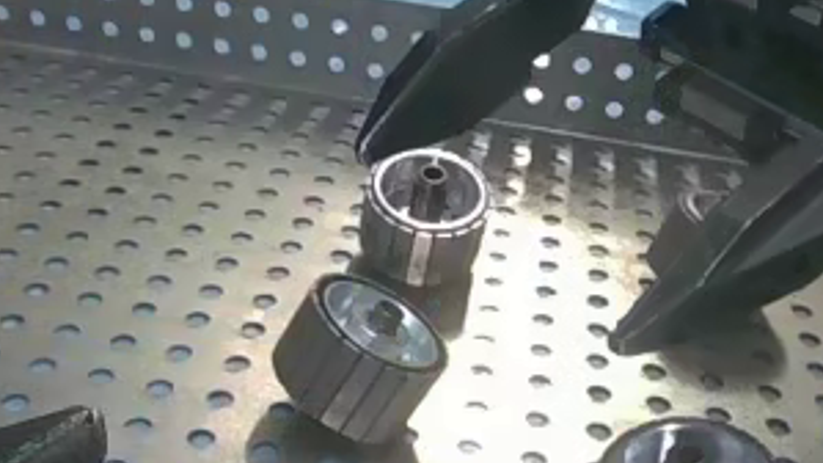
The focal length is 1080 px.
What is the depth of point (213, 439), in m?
0.246
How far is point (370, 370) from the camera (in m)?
0.233
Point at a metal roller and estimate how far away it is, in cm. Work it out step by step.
Position in the image: (356, 359)
Opposite edges: (295, 317), (419, 400)
Span in the image = √((419 − 295)² + (400 − 317)²) = 149 px
Real span ≈ 3.3 cm
Distance = focal length × real span / span in the image = 1080 × 3.3 / 149 = 23.9 cm
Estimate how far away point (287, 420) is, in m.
0.254
